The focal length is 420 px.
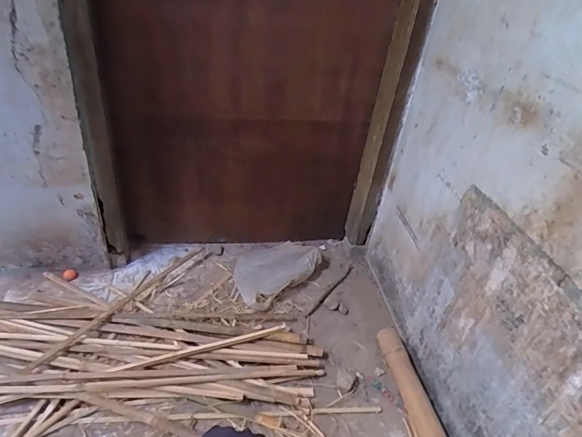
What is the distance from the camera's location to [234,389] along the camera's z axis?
3.602 ft

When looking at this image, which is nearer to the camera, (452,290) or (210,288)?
(452,290)

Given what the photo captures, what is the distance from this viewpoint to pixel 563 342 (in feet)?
2.385

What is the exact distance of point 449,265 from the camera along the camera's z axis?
3.526ft

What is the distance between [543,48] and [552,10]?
0.064 meters

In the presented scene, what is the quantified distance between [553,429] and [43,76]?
56.25 inches

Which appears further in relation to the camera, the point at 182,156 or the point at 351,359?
the point at 182,156

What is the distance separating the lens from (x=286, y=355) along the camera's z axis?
1.201m

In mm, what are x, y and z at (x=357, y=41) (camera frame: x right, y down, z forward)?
(200, -533, 1248)

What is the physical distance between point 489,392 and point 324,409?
415mm

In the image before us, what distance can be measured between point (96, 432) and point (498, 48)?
1.282m

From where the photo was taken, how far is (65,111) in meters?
1.183

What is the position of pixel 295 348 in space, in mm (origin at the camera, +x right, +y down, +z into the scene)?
(14, 382, 1220)

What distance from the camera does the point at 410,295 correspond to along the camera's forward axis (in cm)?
128.0

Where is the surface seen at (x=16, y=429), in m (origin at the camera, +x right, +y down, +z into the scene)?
(-0.665, 0.511, 1.006)

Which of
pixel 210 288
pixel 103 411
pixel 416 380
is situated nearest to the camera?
pixel 103 411

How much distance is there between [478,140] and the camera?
0.954 meters

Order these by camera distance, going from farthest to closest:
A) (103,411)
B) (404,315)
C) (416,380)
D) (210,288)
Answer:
(210,288) > (404,315) > (416,380) > (103,411)

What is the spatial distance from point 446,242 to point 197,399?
0.768 meters

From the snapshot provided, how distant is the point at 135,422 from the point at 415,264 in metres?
0.875

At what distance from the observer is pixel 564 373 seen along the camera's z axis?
72.6cm

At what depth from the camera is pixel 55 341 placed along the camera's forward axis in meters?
1.201

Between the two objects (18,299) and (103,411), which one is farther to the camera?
(18,299)
